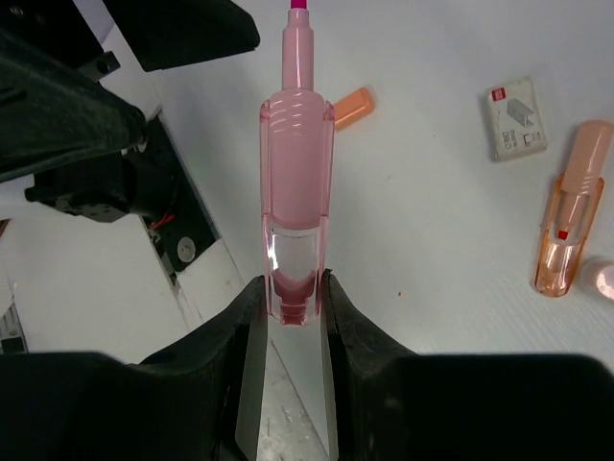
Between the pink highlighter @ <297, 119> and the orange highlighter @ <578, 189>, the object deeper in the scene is the orange highlighter.
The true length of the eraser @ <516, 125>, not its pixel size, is 5.3 cm.
